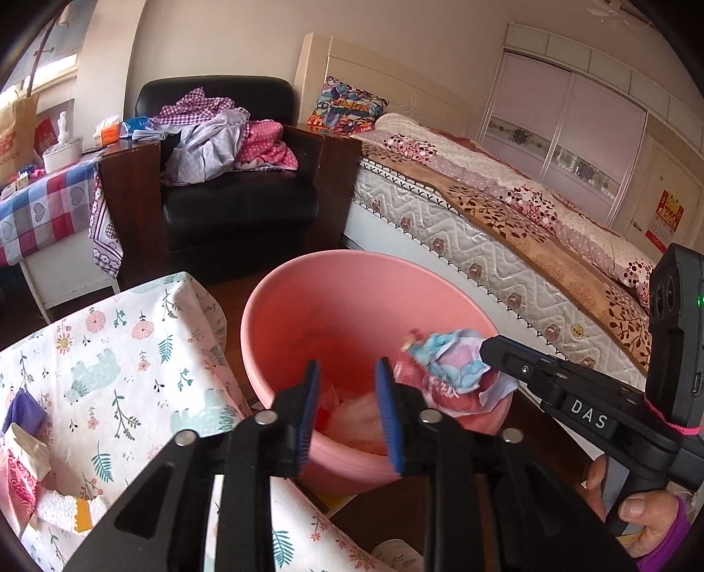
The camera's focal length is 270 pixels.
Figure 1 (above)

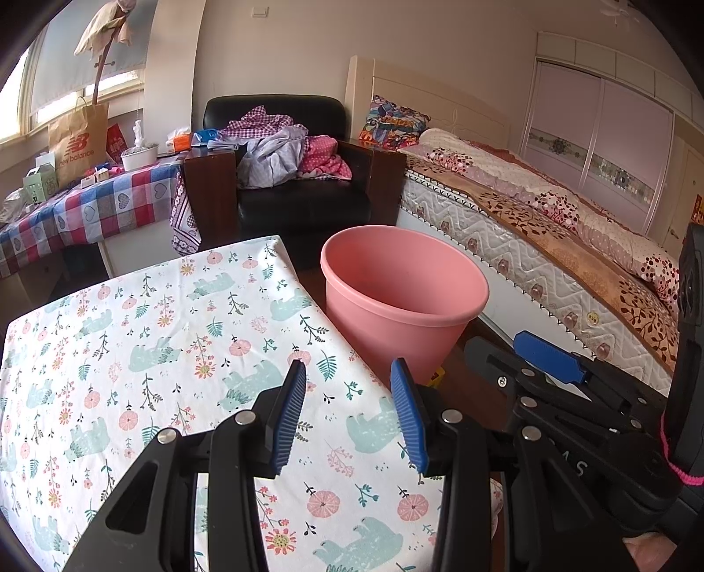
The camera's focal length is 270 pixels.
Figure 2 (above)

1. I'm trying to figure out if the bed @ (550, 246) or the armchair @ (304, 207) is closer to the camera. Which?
the bed
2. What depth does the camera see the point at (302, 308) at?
29.7 centimeters
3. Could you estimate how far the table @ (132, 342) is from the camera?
22.8 centimeters
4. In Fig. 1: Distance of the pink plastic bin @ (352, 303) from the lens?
31.7 centimeters
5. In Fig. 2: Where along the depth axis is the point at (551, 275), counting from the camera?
67.6 centimeters
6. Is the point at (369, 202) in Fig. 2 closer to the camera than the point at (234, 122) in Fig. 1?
no
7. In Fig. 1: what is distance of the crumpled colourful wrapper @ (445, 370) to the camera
17.6 centimeters
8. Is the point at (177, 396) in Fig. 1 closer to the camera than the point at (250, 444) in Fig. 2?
no
